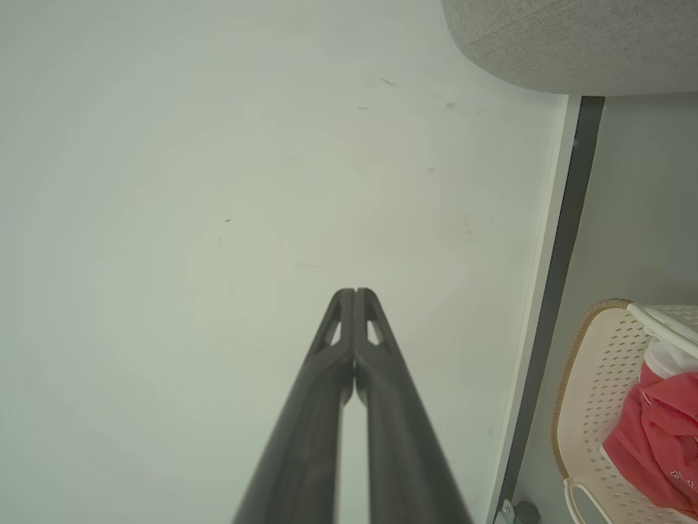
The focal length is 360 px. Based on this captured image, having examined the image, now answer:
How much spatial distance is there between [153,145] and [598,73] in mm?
535

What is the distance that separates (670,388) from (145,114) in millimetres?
740

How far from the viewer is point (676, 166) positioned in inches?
16.44

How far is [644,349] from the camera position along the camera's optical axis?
1.299 feet

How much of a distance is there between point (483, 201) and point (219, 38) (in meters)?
0.446

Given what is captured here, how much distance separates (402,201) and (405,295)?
17.0cm

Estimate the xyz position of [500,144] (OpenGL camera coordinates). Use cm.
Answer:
(23.5, 18.3, -54.4)

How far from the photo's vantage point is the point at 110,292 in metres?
0.593

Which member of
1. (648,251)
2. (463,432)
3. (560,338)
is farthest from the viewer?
(463,432)

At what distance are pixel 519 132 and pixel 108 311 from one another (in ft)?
2.405

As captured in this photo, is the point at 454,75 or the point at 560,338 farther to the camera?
the point at 560,338

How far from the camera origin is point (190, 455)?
29.00 inches

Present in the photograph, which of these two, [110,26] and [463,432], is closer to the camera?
[110,26]

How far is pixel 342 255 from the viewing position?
59.7cm

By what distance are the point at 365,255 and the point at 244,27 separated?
35.7cm

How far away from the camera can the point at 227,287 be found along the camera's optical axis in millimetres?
607

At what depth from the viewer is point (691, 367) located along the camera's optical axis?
33.6 cm

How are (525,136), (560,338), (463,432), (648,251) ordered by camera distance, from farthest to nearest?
(463,432) → (560,338) → (525,136) → (648,251)

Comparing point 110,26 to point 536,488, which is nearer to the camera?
point 110,26

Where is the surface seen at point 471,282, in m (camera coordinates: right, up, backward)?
(0.222, -0.035, -0.625)

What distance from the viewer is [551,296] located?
63.9cm

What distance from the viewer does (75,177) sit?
1.731ft

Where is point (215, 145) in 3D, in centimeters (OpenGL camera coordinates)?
(-19.2, 16.8, -52.8)
